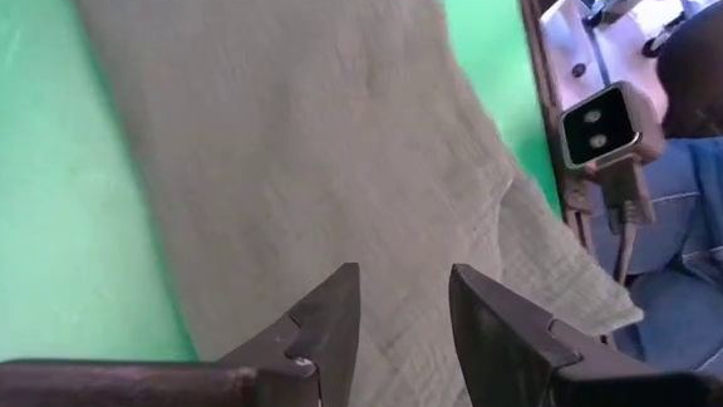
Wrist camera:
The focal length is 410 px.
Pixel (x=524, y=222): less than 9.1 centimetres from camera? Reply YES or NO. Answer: NO.
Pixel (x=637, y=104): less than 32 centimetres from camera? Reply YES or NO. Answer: YES.
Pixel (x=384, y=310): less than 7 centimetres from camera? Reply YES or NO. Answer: NO.
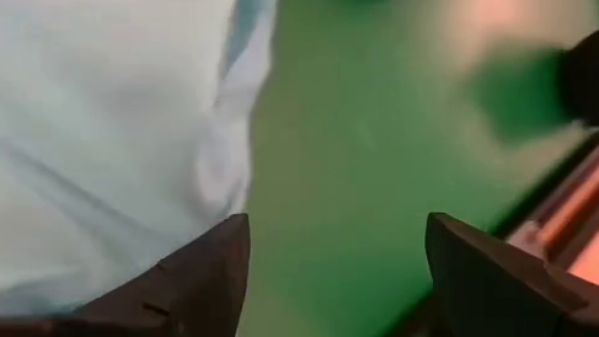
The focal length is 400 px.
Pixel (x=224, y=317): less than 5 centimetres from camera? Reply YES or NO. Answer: NO.
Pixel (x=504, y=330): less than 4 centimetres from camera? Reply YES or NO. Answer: NO.
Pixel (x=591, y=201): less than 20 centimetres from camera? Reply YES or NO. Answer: NO.
